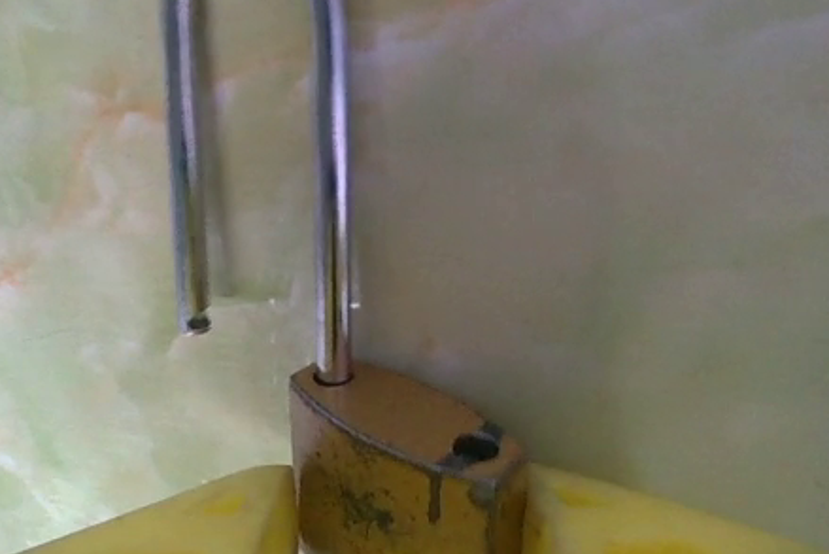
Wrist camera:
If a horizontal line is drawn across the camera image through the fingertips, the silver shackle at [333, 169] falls above it.
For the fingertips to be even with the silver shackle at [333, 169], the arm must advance 1.0 centimeters.
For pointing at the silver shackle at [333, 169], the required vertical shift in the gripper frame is up.
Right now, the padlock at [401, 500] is 1.6 centimeters from the gripper tips.
